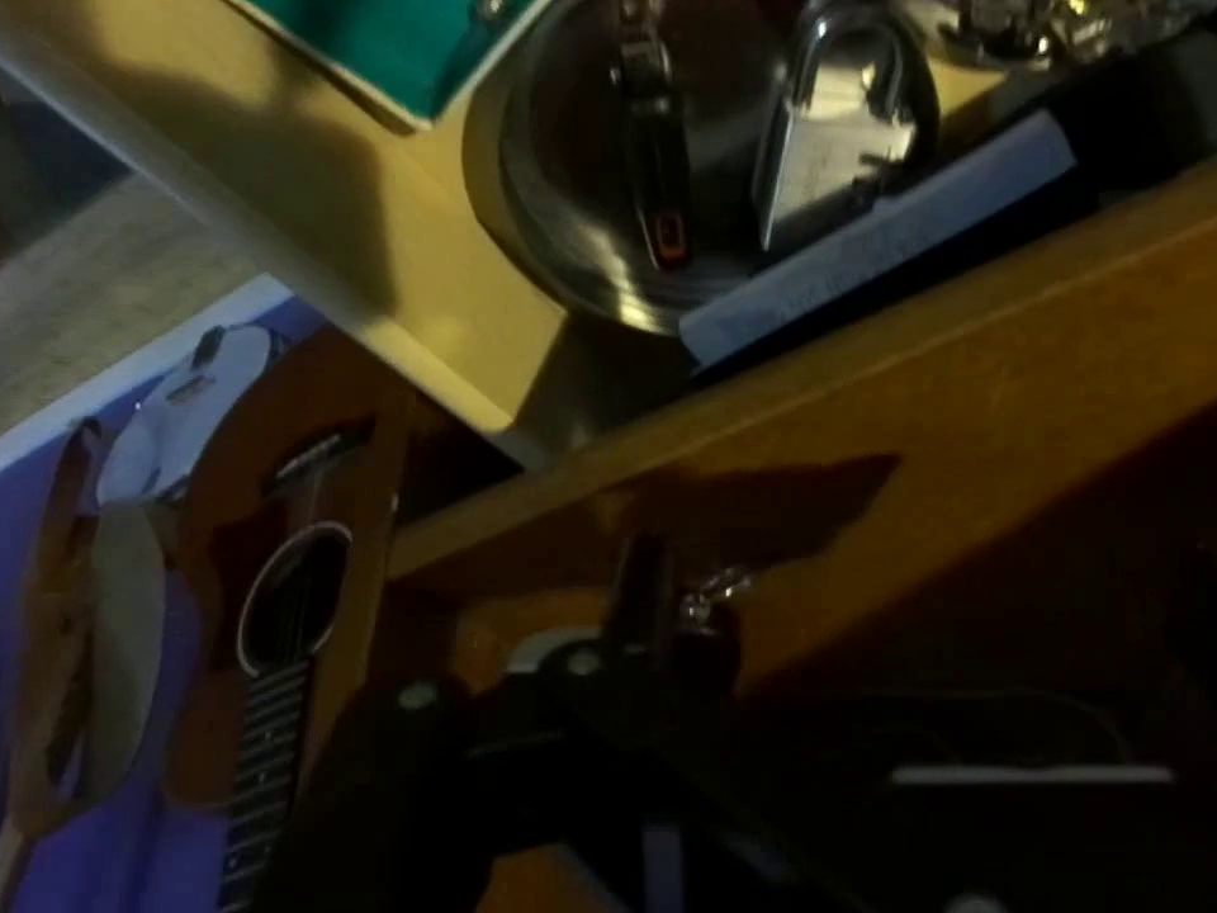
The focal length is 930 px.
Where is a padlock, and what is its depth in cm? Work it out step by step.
Pixel: (838, 141)
Opposite edges: (774, 110), (913, 156)
Apparent size = sqrt((913 - 774)^2 + (156 - 110)^2) = 146 px
True size ≈ 4.3 cm
Distance from the camera = focal length * true size / apparent size = 930 * 4.3 / 146 = 27.4 cm
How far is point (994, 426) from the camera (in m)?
0.215
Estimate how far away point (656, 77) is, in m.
0.242
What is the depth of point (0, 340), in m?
1.584
